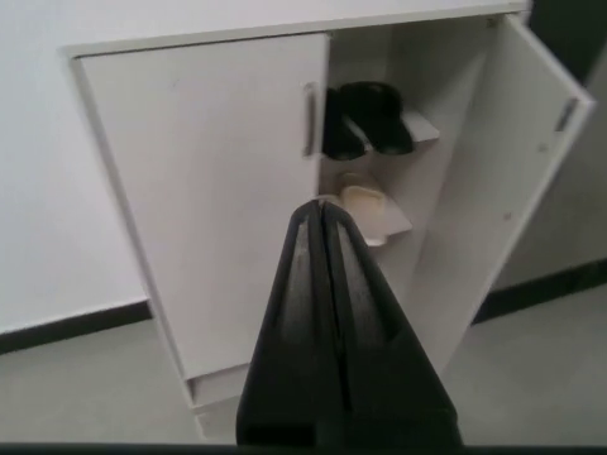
Tell me the distance from the viewpoint to the spot at pixel (71, 68). -> 394 mm, roughly.
Quick sanity check: the spot at pixel (62, 119) more than 1600 mm out from the camera? -> No
Please verify whether the lens is less than 610 mm from the spot at pixel (387, 38). -> No
Estimate depth: the spot at pixel (158, 140). -> Roughly 483 mm.
What's the distance to the spot at pixel (345, 56) from the camera position? -> Looks like 846 mm.
